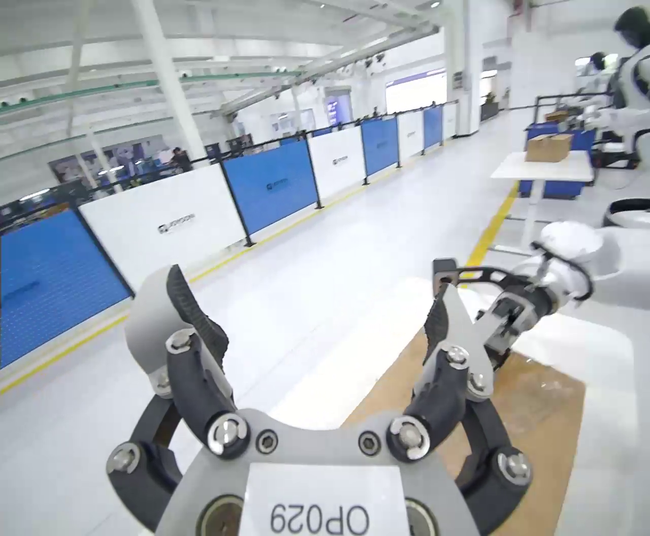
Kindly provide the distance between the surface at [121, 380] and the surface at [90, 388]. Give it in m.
roughly 0.24 m
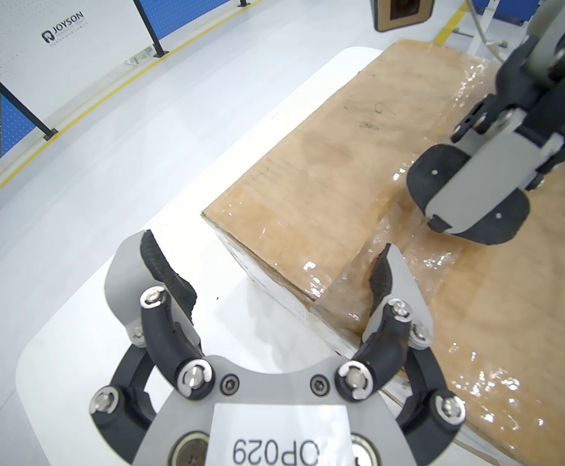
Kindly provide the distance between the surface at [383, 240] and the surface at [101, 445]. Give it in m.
roughly 0.37 m
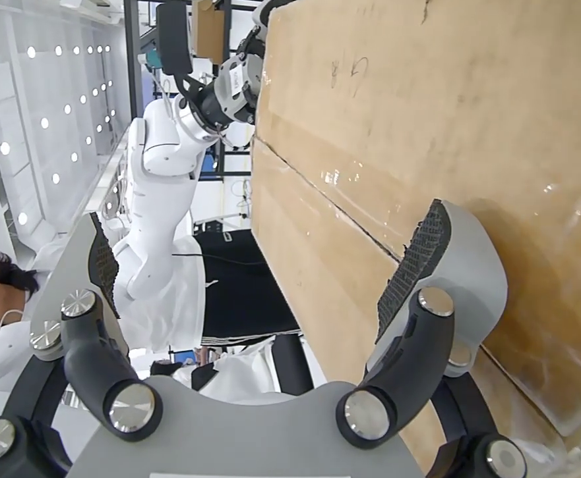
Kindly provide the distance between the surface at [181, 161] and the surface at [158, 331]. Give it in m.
roughly 0.55 m
